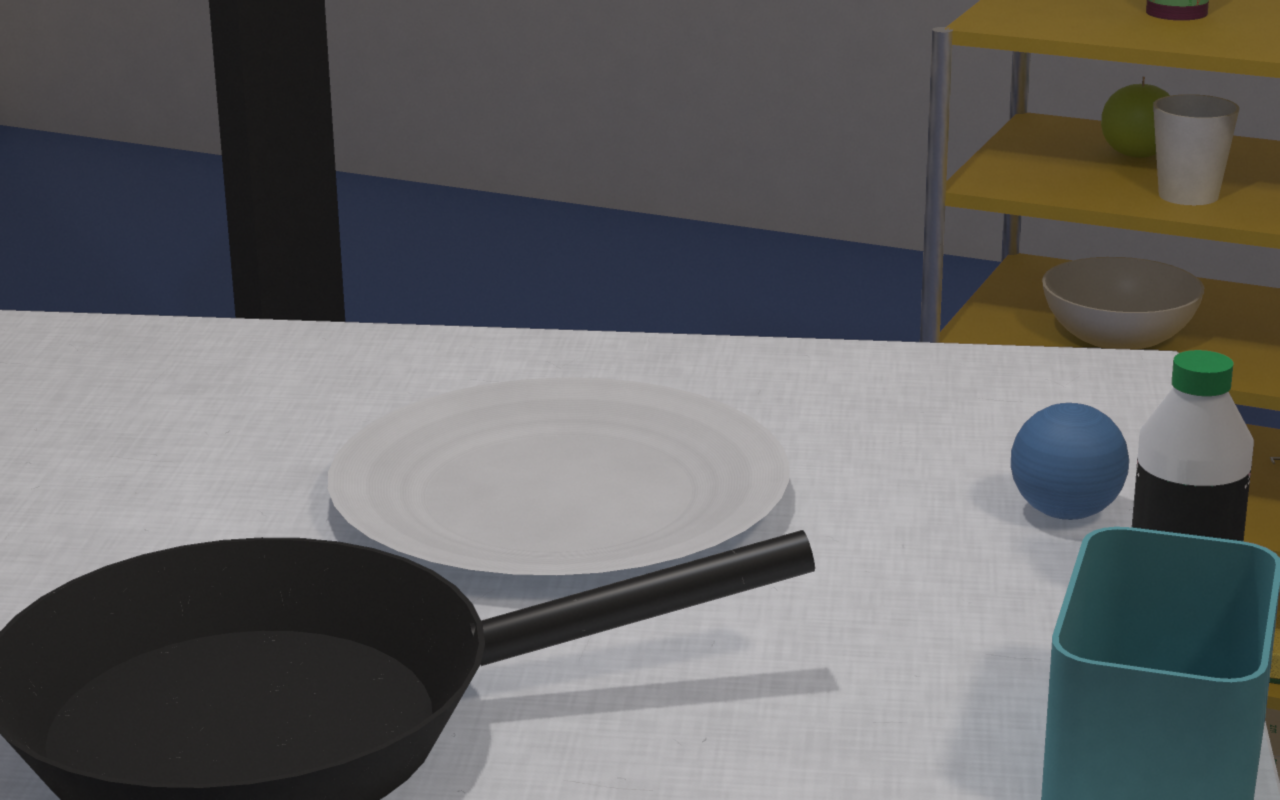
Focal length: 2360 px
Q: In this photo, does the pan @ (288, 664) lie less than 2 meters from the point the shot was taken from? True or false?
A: true
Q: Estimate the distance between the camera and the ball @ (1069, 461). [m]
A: approximately 1.31 meters
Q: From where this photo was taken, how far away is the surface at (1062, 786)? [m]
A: approximately 1.06 meters
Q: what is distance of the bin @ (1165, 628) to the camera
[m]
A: approximately 1.17 meters
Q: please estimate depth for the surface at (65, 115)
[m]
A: approximately 5.10 meters
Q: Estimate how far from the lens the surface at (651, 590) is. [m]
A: approximately 1.16 meters
